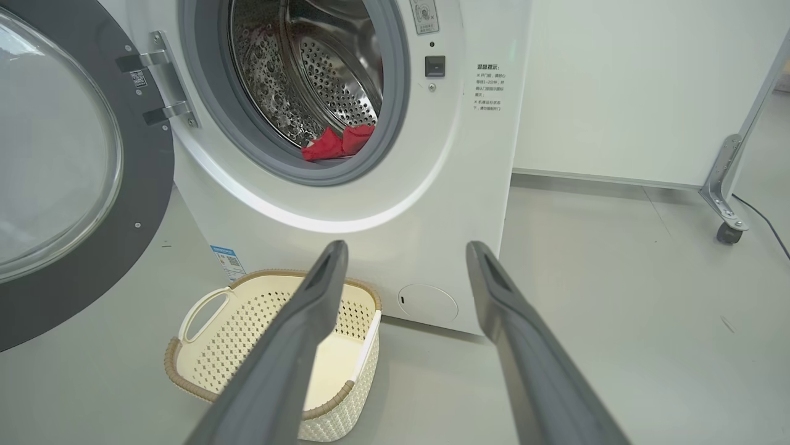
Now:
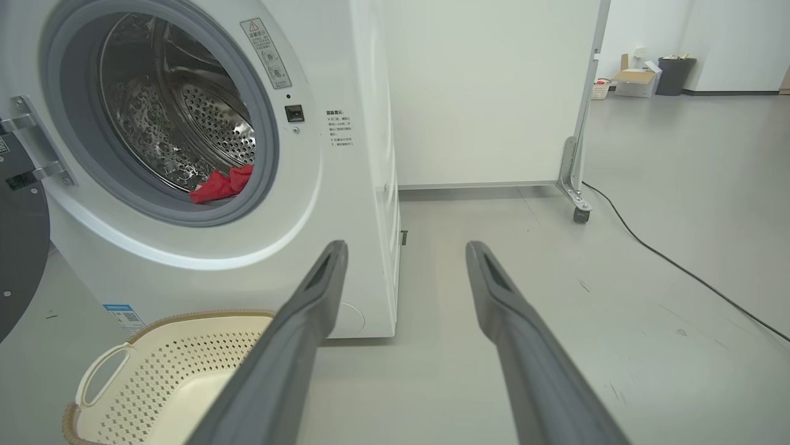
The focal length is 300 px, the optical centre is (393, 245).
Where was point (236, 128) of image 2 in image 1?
[345, 87]
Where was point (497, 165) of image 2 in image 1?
[628, 158]
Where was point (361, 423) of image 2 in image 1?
[440, 421]
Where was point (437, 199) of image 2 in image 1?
[542, 187]
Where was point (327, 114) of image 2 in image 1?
[478, 68]
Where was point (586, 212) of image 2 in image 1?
[738, 232]
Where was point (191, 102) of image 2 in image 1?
[307, 56]
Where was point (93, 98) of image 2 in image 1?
[224, 40]
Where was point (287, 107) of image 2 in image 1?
[428, 58]
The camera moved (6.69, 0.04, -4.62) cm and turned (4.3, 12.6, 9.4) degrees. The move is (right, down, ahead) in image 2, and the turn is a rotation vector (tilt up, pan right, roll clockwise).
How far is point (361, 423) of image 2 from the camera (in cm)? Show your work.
Match in image 1: (440, 421)
Lens distortion: small
With the camera's turn undone = (440, 421) rotated by (-4.3, -12.6, -9.4) degrees = (405, 443)
Shift in x = 405 - 361 = 44 px
Pixels from centre = 405 - 393 = 12 px
Depth = (focal length * move right - pixels from centre * move ahead) / shift = (300 * 6.69 - 12 * (-4.62)) / 44 = (2007 - (-55.44)) / 44 = 2062.44 / 44 = 46.9 cm
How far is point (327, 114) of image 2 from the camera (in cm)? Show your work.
Match in image 1: (478, 68)
Lens distortion: small
With the camera's turn undone = (478, 68) rotated by (-4.3, -12.6, -9.4) degrees = (382, 96)
Shift in x = 382 - 327 = 55 px
Pixels from centre = 382 - 393 = -11 px
Depth = (focal length * move right - pixels from centre * move ahead) / shift = (300 * 6.69 - (-11) * (-4.62)) / 55 = (2007 - 50.82) / 55 = 1956.18 / 55 = 35.6 cm
